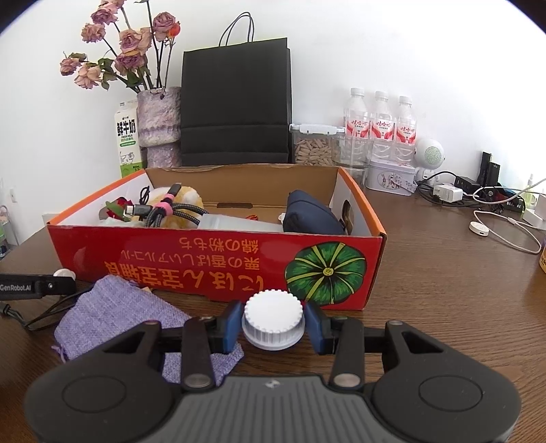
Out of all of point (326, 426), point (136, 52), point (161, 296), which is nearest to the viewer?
point (326, 426)

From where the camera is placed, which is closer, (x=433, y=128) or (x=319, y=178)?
(x=319, y=178)

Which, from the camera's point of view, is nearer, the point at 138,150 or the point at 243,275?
the point at 243,275

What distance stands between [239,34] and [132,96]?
37.7 centimetres

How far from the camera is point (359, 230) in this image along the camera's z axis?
8.83 inches

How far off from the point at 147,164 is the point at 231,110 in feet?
1.024

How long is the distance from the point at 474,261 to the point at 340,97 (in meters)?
0.490

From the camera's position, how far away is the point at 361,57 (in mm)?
476

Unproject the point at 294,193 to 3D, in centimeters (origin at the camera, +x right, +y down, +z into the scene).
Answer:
(2.5, -6.3, 30.0)

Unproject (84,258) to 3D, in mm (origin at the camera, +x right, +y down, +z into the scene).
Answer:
(-192, 13, 205)

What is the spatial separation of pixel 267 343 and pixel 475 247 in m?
0.361

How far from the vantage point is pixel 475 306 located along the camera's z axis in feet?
0.637

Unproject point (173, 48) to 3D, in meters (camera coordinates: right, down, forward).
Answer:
(-0.282, -0.558, 0.513)

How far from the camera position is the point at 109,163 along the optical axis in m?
0.718

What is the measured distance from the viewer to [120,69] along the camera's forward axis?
1.543 feet

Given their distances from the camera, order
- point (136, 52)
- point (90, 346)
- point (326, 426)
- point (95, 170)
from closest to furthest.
point (326, 426)
point (90, 346)
point (136, 52)
point (95, 170)

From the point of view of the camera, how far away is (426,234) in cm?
33.2

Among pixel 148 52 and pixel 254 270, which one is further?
pixel 148 52

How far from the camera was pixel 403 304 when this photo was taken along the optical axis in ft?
0.682

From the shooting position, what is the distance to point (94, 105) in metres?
0.617

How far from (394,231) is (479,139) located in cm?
53.4

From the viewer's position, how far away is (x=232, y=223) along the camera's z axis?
0.752 ft

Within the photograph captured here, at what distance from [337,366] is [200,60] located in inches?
24.85
